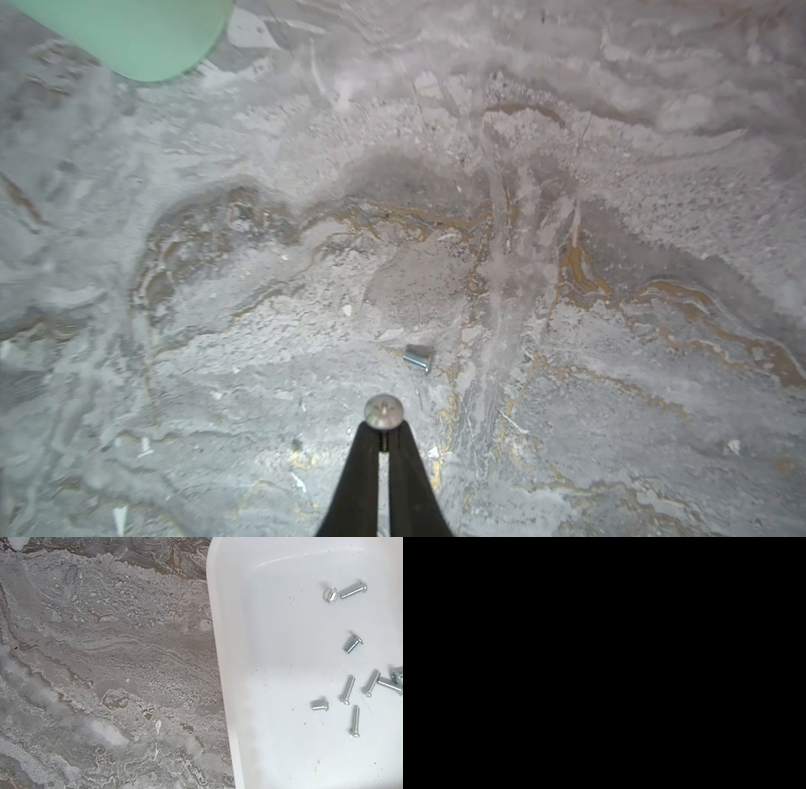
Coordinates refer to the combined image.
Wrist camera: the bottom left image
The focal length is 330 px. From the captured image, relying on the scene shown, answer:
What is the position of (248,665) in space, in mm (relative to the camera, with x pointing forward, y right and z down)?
(268, 40, 2)

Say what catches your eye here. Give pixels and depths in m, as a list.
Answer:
- shallow white plastic storage box (227, 648): 0.216 m
- grey-and-white marble-patterned counter (61, 643): 0.314 m

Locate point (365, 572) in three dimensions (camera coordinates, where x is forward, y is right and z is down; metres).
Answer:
(0.254, 0.138, -0.073)

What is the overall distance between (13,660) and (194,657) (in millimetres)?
147

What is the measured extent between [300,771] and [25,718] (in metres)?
0.224

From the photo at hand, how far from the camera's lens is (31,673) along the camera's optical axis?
31.7 cm

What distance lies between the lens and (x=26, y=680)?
31.7cm

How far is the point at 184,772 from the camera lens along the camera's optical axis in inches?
10.81

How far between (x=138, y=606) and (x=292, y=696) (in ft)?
0.485

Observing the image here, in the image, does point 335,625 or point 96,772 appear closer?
point 335,625

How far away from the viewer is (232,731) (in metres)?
0.204

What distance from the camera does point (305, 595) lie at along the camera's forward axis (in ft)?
0.869

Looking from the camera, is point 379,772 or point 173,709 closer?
point 379,772

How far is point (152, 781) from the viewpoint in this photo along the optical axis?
28.0 cm

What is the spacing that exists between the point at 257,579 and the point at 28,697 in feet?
0.675

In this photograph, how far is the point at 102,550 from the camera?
31.7cm

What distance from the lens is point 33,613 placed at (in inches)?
12.76

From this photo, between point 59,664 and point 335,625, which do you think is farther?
point 59,664
